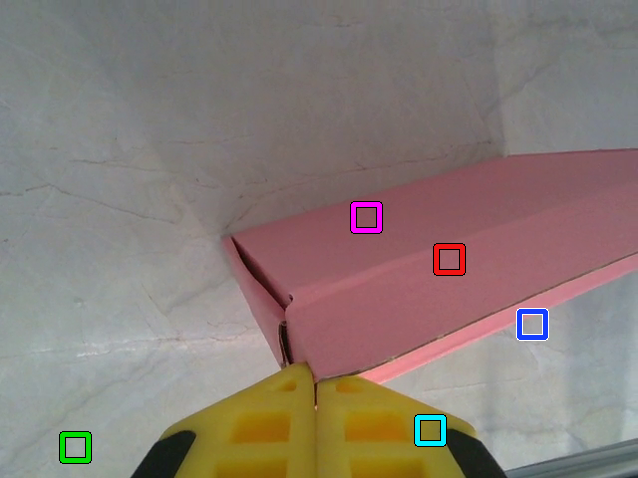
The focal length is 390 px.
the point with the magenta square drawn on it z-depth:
8.0in
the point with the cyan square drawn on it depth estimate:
2.5in
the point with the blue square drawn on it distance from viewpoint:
12.5in
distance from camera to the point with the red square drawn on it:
5.4in
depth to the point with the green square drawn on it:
8.5in
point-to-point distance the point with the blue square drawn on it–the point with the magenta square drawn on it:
8.1in
